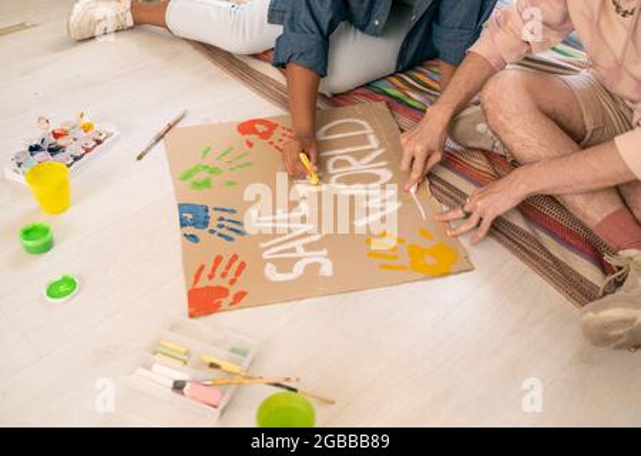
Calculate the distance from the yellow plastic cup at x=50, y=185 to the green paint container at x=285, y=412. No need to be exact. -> Around 60 centimeters.
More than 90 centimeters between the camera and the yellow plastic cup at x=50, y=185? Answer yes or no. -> Yes.
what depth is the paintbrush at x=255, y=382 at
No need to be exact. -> Around 117 centimeters.
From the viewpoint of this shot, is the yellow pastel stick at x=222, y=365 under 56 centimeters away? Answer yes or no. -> No.
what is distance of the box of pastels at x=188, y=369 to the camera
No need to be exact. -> Around 121 centimeters.
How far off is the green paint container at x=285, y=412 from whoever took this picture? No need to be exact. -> Around 112 centimeters.
